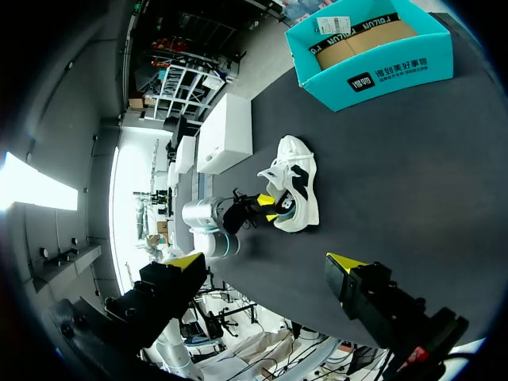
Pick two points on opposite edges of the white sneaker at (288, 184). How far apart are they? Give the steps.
Physical size ≈ 13.9 cm
Edge pixels: (267, 191), (314, 176)
Apparent size = sqrt((314 - 267)^2 + (191 - 176)^2) = 49 px
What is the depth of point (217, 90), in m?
3.17
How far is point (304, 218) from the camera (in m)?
0.43
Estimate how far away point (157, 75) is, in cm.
217.6
